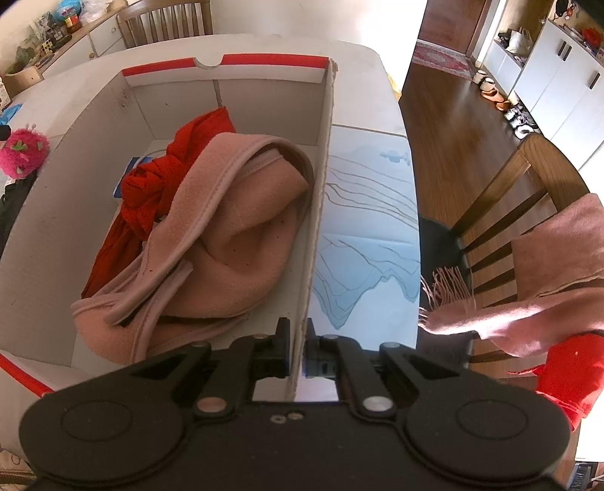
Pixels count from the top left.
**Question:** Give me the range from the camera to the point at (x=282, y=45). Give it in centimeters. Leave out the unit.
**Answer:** 39.0

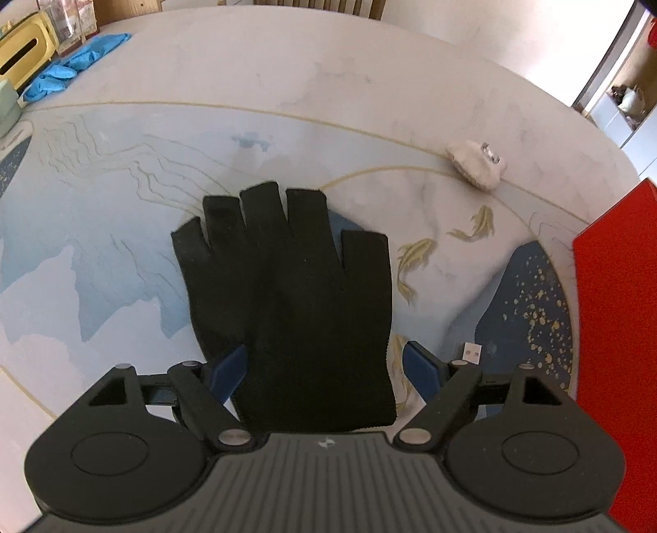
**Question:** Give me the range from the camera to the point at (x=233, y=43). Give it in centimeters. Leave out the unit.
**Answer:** 29.9

